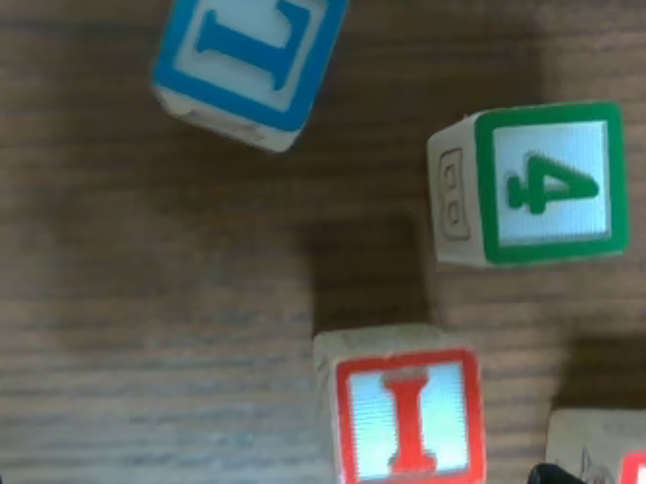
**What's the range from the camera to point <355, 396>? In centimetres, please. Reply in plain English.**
The camera is 12.3 cm from point <355, 396>.

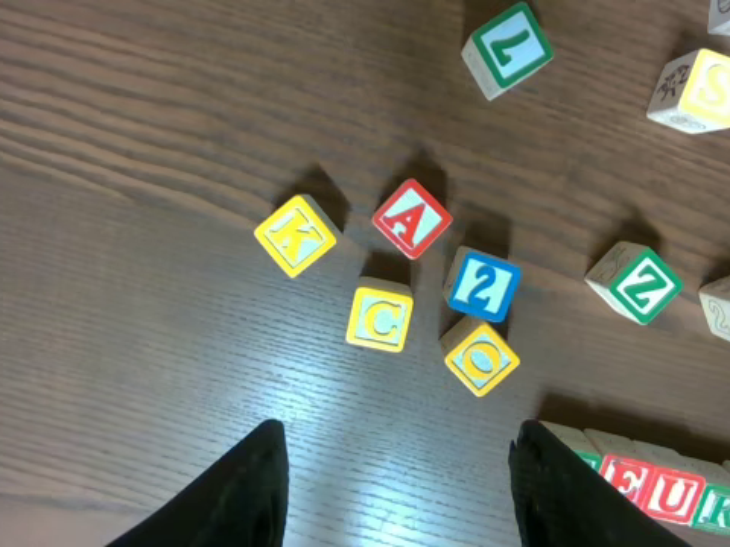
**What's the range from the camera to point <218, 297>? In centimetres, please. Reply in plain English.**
The camera is 28.2 cm from point <218, 297>.

